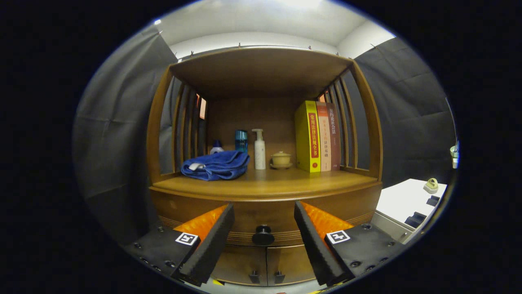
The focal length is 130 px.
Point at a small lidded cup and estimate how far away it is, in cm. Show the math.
Pixel: (281, 159)
Opposite edges: (270, 160), (290, 160)
Size in pixels = 290 − 270 = 20 px
Physical size ≈ 7.8 cm
Distance = focal length × physical size / size in pixels = 130 × 7.8 / 20 = 50.7 cm
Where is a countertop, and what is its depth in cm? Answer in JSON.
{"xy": [269, 183], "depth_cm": 30.9}
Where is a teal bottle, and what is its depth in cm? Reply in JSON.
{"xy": [240, 141], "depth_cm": 52.8}
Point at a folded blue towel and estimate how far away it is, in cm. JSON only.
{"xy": [216, 165], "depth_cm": 34.1}
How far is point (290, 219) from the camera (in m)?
0.22
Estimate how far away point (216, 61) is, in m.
0.28
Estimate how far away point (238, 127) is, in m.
0.60
